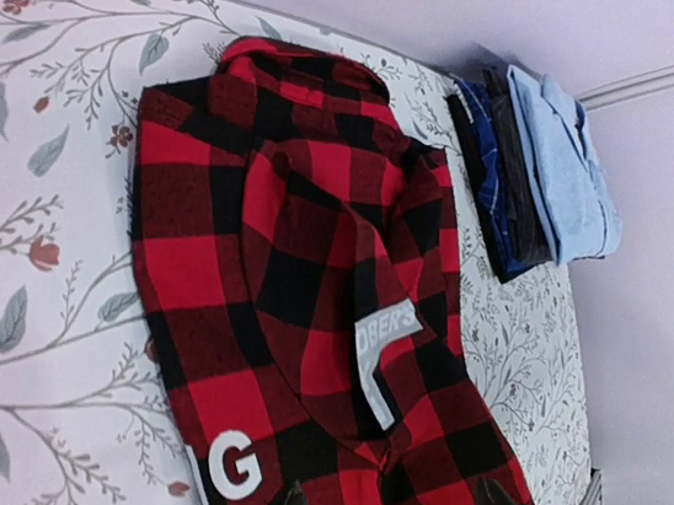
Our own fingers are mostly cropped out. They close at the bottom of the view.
Input: Give the straight-line distance between the grey neck label and the tool tip.
A. 9 centimeters
B. 18 centimeters
Output: B.
